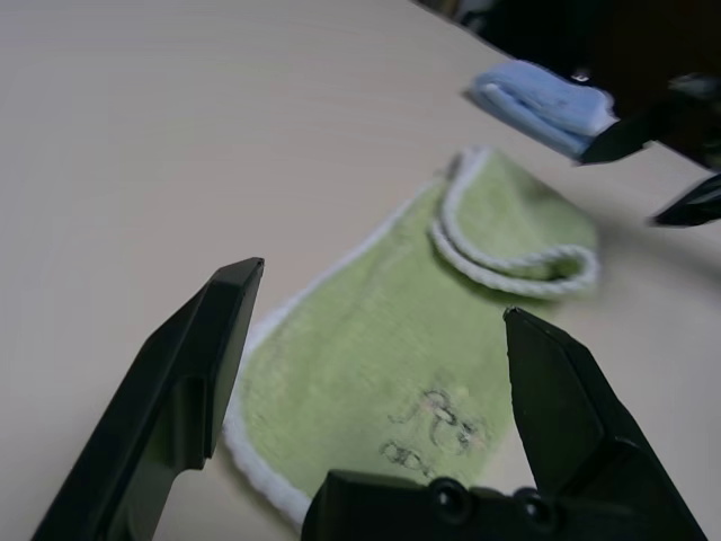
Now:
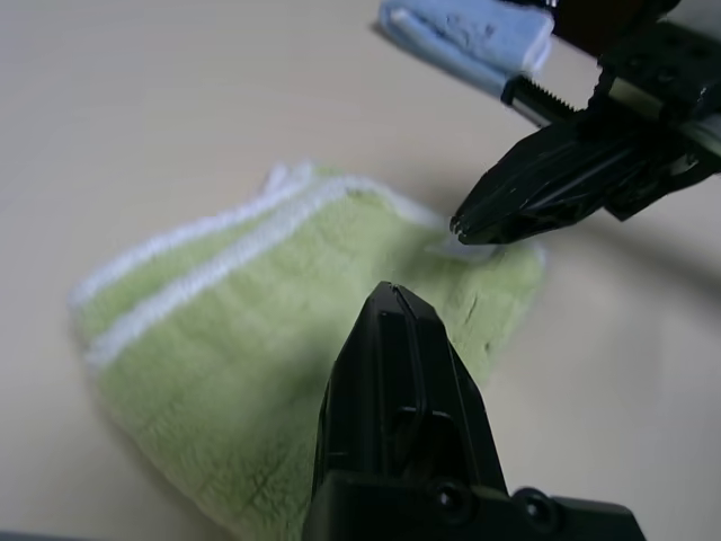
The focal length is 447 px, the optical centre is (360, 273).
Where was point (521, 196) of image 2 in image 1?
moved
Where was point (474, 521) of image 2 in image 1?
on the gripper
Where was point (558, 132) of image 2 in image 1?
moved
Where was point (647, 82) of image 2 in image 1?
out of view
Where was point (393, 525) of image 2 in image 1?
on the gripper
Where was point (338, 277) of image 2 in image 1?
moved
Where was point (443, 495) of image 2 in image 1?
on the gripper
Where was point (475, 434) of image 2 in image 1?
on the gripper
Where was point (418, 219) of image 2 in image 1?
moved
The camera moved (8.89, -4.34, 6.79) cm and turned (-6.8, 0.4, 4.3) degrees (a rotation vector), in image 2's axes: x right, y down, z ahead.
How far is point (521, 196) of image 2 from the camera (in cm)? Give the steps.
Same point in image 1: it moved, so can't triangulate
Depth by eye ≈ 16.0 cm
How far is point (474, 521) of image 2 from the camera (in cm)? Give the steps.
Same point in image 1: it moves with the camera, so can't triangulate
Depth by eye ≈ 5.9 cm
